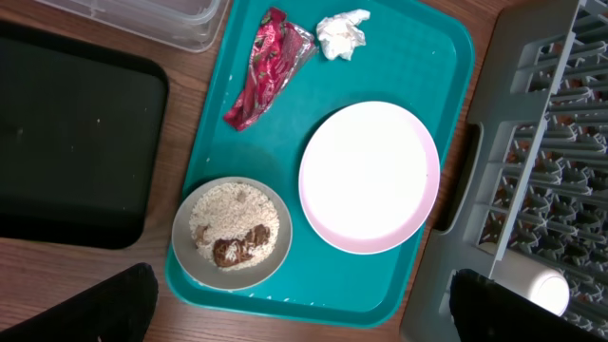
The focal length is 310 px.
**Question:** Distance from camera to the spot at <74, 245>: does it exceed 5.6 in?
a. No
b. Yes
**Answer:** b

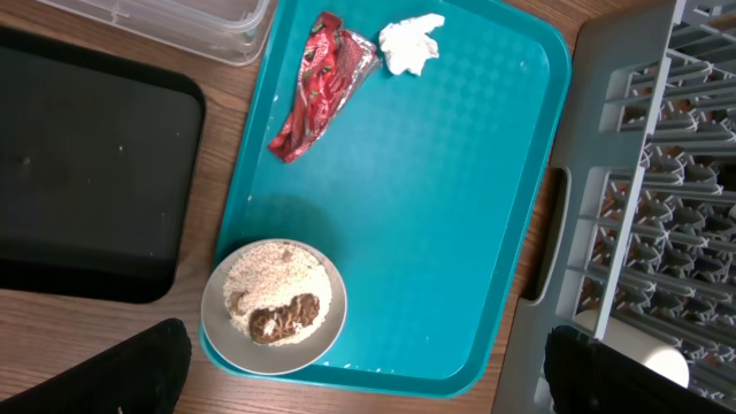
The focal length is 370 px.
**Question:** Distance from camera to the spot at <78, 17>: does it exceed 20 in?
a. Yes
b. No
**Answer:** b

